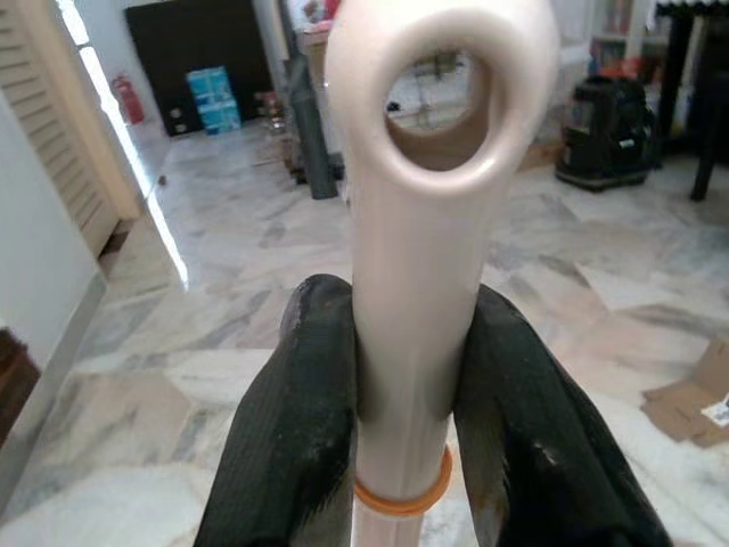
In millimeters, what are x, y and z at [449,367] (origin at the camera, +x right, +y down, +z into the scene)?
(13, 15, 79)

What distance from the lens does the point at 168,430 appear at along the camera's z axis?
111.0 centimetres

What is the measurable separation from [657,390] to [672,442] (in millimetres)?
130

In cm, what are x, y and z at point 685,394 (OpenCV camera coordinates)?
(67.3, 25.1, 99.4)

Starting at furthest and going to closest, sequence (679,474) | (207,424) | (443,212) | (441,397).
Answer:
1. (207,424)
2. (679,474)
3. (441,397)
4. (443,212)

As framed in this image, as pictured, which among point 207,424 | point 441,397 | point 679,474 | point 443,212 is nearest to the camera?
point 443,212

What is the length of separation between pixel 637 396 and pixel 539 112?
1153mm

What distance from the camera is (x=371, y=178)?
61 millimetres

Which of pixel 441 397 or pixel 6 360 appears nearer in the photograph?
pixel 441 397

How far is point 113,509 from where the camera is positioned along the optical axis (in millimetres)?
954

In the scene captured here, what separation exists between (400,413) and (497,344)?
2.4 cm

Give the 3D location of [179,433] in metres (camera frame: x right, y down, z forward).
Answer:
(-0.458, 0.371, 1.099)

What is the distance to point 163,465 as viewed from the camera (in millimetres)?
1027

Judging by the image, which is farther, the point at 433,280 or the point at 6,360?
the point at 6,360

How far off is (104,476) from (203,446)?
0.22m

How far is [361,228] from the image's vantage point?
6.7 centimetres

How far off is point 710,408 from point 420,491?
1.11 metres

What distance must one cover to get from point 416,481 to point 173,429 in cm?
116.8

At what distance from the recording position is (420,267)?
0.07 m

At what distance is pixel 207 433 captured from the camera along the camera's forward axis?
1.09 m

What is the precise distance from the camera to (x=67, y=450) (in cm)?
110.1

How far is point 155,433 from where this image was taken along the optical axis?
1.11 metres
